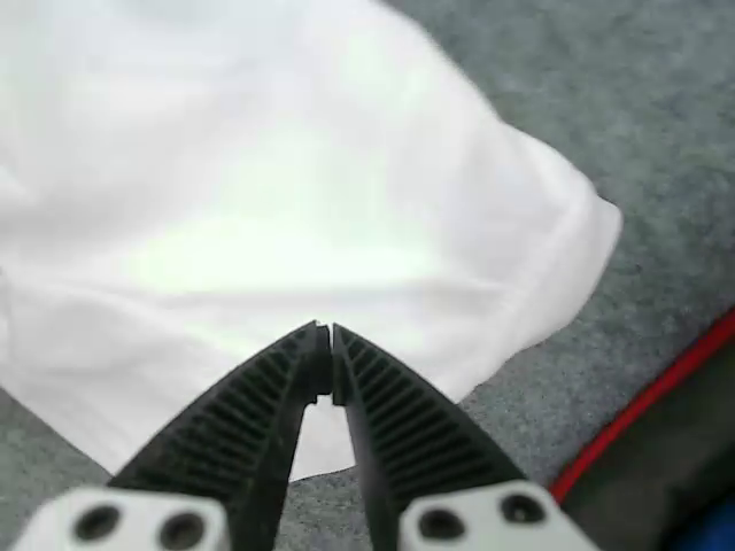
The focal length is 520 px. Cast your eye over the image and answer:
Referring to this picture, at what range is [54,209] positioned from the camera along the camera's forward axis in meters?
0.171

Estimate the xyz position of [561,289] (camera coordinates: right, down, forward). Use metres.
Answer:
(0.063, 0.007, 0.166)

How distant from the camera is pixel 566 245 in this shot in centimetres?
16.0

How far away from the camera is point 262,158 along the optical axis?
0.539 ft

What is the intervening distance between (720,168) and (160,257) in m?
0.183

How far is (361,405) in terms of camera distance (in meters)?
0.102

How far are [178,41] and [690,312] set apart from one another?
0.618 feet

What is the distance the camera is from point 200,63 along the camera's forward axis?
0.501ft

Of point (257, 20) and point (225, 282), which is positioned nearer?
point (257, 20)

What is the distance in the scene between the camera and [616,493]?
0.171 meters

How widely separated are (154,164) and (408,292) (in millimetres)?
91

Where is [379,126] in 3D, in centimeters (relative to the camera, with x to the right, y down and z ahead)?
(0.6, -4.3, 15.9)

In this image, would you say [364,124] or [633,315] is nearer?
[364,124]

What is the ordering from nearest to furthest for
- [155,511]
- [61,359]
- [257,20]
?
[155,511]
[257,20]
[61,359]

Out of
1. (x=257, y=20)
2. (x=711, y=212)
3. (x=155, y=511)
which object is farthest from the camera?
(x=711, y=212)

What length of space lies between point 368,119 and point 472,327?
76 mm

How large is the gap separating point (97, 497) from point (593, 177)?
0.155 metres

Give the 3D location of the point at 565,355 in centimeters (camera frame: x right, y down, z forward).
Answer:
(7.4, 3.1, 19.1)

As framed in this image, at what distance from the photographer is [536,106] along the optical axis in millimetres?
156

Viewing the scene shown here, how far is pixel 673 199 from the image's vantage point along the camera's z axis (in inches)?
6.56

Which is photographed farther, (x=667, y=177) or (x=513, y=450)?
(x=513, y=450)

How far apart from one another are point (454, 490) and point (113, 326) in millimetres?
151

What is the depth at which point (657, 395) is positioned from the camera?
182 mm
